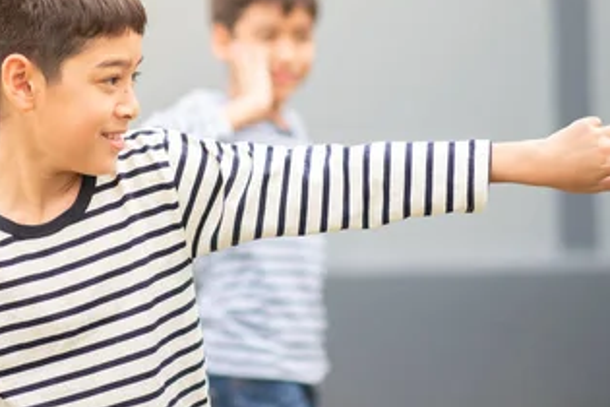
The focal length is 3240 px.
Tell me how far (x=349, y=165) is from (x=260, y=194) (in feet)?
0.40

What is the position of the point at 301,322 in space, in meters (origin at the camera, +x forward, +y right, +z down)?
(6.18, -0.01, 0.23)

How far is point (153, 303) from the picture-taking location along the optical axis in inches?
160

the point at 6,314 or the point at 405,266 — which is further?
the point at 405,266

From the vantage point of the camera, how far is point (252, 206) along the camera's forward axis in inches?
161

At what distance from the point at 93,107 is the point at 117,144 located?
0.06 m

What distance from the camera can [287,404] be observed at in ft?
19.6

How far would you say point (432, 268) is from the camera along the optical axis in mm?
10205

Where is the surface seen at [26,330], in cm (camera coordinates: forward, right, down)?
(397, -34, 16)

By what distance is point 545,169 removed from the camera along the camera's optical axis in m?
3.83

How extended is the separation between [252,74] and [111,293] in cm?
240

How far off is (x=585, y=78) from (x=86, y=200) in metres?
6.37

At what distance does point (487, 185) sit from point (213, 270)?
8.07 ft

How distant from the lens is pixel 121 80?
405cm

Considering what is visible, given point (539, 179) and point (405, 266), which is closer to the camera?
point (539, 179)

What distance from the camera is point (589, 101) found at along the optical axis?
1029cm

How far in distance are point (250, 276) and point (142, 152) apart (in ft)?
6.94

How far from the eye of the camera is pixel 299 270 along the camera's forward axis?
630 cm

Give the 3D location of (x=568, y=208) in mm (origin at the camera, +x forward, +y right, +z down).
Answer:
(10221, 830, 15)

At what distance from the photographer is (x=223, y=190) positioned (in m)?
4.11
